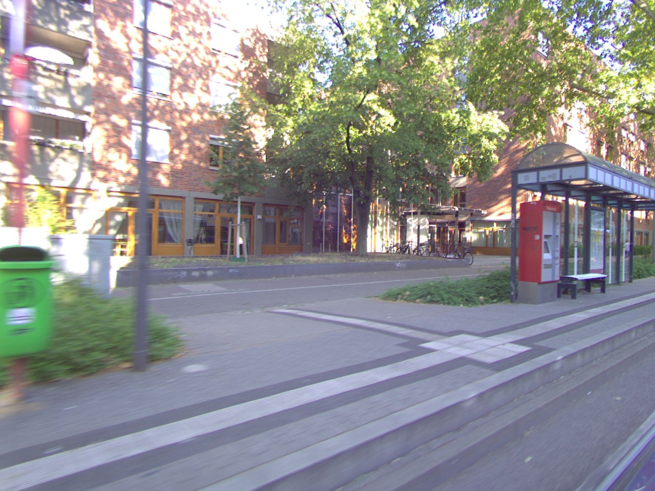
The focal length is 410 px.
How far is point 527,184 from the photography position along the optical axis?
8.20 metres

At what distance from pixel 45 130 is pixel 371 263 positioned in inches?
630

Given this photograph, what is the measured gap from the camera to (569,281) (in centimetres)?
864

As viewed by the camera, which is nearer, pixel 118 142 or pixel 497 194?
pixel 118 142

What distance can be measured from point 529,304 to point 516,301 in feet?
1.32

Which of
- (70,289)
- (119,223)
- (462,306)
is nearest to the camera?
(70,289)

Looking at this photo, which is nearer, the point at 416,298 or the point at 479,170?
the point at 416,298

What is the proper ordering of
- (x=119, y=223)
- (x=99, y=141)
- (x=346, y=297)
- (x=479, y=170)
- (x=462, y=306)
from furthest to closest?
(x=119, y=223), (x=479, y=170), (x=99, y=141), (x=346, y=297), (x=462, y=306)

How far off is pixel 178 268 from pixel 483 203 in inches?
1207

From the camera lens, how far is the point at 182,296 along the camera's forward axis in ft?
30.5

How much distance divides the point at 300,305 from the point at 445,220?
111 ft

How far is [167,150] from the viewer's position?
20.8 meters

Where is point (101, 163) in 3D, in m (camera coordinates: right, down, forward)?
(-10.15, -3.58, 18.89)

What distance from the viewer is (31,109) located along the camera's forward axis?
304 centimetres

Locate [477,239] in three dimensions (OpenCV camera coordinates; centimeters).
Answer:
(1452, -53, 3893)

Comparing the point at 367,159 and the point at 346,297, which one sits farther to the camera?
the point at 367,159

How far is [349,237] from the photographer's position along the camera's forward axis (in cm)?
3147

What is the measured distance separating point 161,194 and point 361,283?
12988 millimetres

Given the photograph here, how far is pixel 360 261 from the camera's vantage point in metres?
15.9

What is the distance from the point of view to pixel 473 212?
33428 millimetres

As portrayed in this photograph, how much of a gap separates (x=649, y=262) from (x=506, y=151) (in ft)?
69.8

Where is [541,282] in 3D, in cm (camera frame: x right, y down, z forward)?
(416, 70, 774)

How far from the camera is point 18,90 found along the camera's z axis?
2.93m
